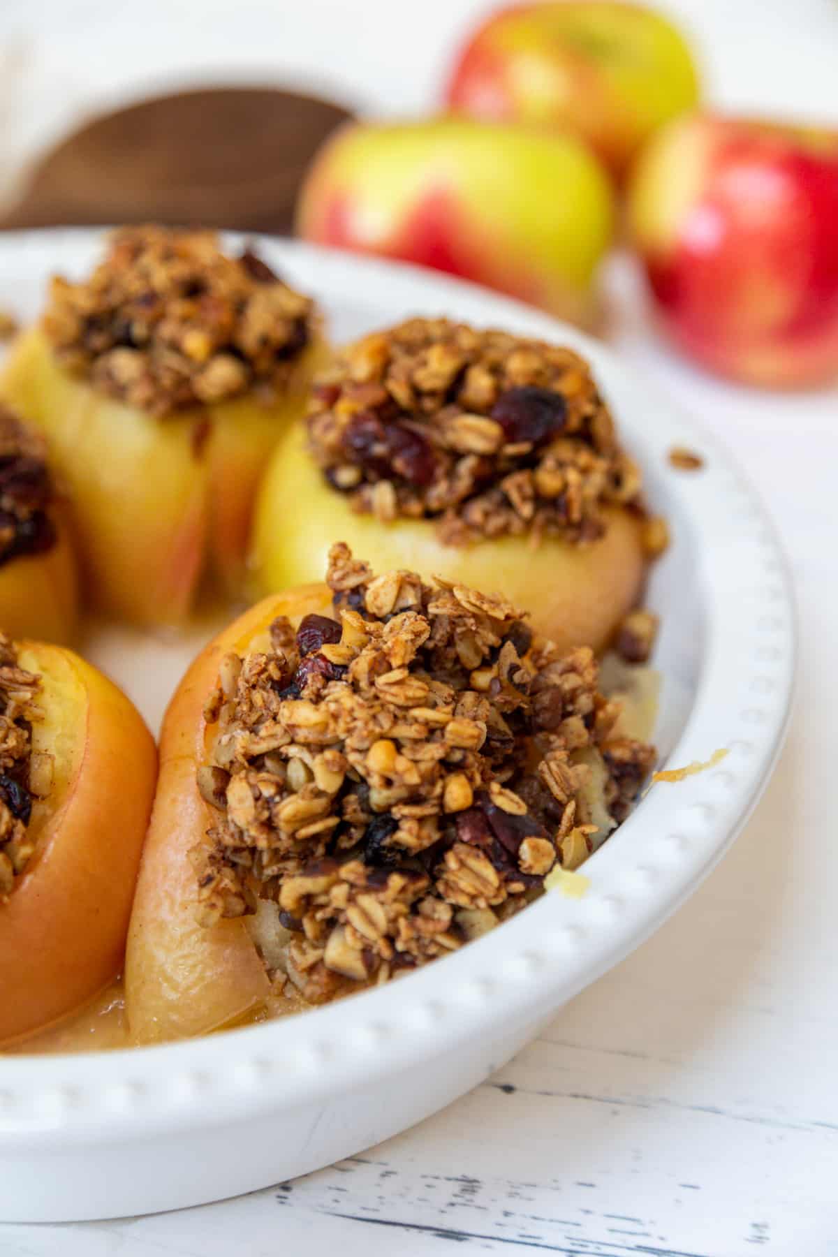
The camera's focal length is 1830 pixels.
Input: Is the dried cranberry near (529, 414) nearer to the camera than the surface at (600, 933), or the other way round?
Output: surface at (600, 933)
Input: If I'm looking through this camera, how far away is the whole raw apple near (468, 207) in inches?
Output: 17.9
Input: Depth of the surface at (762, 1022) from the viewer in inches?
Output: 12.1
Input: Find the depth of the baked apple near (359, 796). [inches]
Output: 10.8
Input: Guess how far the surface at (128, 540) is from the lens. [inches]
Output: 14.4
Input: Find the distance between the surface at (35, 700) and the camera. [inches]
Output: 11.5
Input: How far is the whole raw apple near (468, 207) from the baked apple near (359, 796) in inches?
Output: 8.9
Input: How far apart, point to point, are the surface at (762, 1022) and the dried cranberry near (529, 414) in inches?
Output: 4.5
